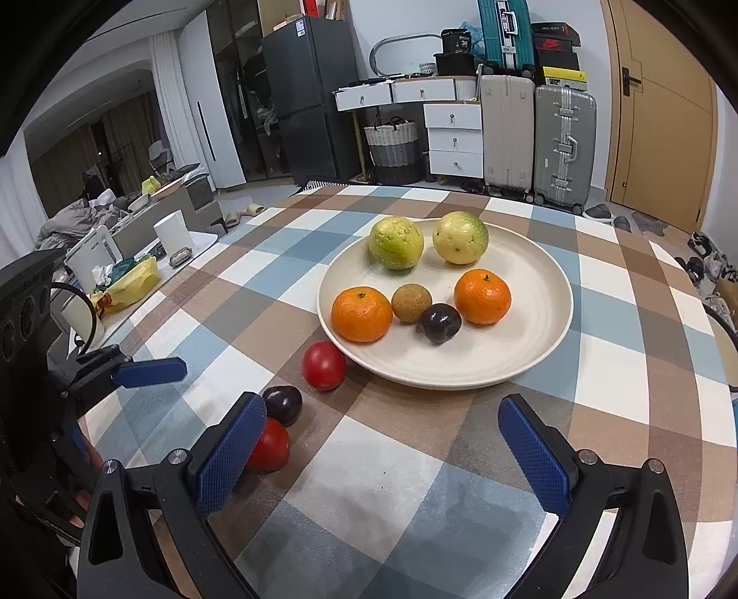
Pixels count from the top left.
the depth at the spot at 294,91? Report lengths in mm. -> Roughly 1667 mm from the viewpoint.
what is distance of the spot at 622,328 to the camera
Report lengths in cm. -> Maybe 19.1 cm.
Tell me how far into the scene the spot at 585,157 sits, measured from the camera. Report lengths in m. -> I'd say 1.150 m.
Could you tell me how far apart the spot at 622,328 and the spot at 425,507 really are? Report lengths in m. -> Just about 0.229 m.
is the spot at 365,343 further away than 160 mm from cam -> Yes
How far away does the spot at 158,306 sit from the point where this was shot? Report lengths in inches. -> Close to 12.7 in.
